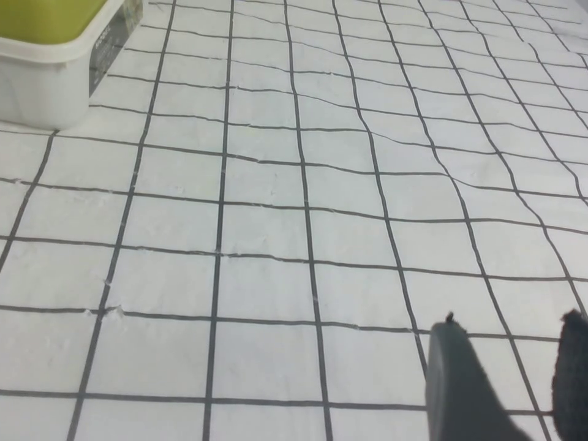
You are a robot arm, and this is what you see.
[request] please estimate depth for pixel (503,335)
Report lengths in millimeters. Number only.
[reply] 296
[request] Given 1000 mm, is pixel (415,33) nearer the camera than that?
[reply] yes
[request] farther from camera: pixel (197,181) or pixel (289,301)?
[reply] pixel (197,181)
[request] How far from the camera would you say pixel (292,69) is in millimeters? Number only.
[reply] 491
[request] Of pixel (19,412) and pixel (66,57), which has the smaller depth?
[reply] pixel (19,412)
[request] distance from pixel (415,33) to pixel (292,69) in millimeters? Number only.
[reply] 179
